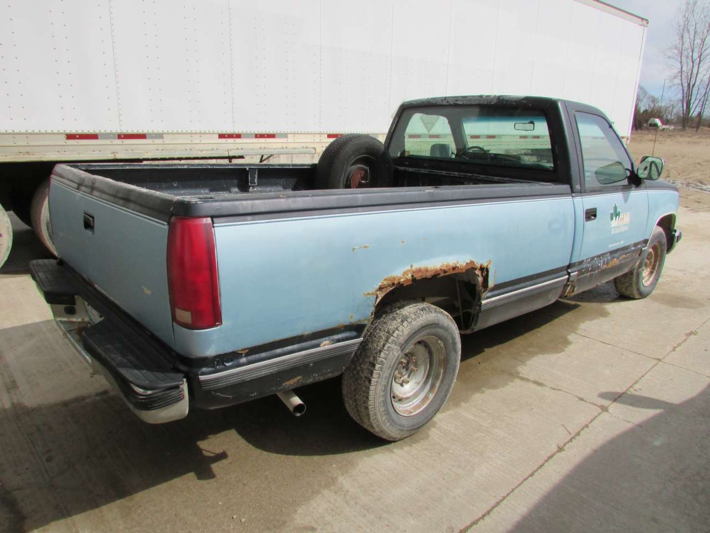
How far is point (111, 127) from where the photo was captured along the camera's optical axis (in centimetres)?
542

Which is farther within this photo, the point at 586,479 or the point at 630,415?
the point at 630,415

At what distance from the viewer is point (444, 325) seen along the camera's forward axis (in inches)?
113

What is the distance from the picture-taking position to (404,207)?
2549mm

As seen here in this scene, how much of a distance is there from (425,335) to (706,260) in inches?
260

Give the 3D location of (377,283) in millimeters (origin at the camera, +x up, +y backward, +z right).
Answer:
(-82, -2479, 107)

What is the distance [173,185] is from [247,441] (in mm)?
1859

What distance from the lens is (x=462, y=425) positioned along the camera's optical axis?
3.08m

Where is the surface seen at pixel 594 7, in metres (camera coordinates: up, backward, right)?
(5.65, -11.11, 5.23)

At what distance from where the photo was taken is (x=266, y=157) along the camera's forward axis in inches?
279

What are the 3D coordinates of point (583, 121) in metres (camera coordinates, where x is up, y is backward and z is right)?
(1.11, -3.89, 1.75)

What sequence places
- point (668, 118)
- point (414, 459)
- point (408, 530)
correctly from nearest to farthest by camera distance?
point (408, 530) → point (414, 459) → point (668, 118)

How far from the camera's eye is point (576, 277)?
12.7 ft

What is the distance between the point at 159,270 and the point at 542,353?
318cm

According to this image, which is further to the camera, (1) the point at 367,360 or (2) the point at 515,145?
(2) the point at 515,145

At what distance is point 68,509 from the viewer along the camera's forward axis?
2.34 metres

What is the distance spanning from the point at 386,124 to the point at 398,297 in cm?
562

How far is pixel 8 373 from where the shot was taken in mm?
3506

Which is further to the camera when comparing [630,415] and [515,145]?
[515,145]

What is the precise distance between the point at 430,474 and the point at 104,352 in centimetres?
170

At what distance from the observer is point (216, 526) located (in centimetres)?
226

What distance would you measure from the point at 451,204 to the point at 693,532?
1913 mm

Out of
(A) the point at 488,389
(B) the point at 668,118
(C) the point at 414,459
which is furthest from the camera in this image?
(B) the point at 668,118
